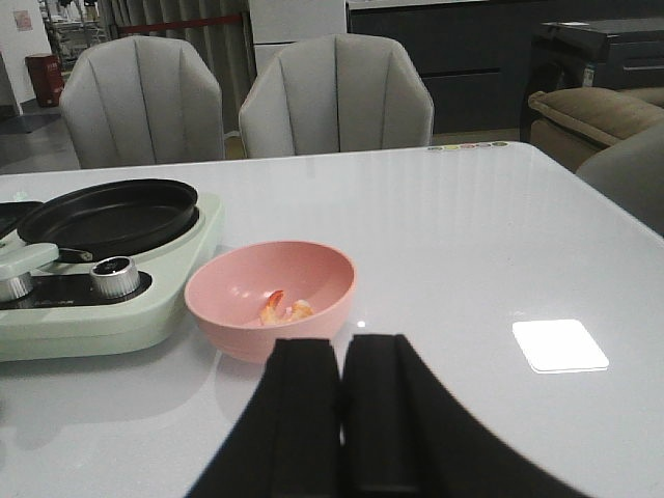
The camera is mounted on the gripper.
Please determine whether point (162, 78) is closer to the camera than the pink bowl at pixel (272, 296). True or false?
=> False
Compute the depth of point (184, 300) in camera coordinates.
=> 40.1 centimetres
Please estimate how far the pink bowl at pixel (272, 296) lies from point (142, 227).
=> 16.0 centimetres
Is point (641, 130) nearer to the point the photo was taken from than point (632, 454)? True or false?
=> False
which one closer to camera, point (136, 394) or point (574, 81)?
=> Point (136, 394)
